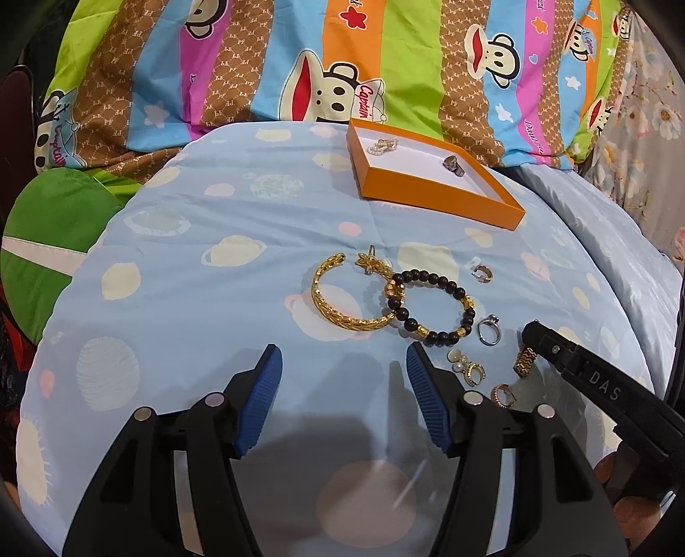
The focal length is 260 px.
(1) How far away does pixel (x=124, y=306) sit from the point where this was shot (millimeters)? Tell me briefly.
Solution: Pixel (x=124, y=306) sits 125 millimeters from the camera.
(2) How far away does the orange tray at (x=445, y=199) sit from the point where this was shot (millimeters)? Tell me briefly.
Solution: The orange tray at (x=445, y=199) sits 246 millimeters from the camera.
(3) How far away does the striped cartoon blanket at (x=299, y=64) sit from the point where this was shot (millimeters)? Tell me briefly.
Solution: The striped cartoon blanket at (x=299, y=64) sits 378 millimeters from the camera.
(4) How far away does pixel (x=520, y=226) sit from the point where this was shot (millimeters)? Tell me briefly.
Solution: Pixel (x=520, y=226) sits 295 millimeters from the camera.
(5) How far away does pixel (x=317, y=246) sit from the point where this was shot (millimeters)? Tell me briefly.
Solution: Pixel (x=317, y=246) sits 191 millimeters from the camera.
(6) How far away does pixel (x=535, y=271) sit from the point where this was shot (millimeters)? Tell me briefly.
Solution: Pixel (x=535, y=271) sits 229 millimeters from the camera.
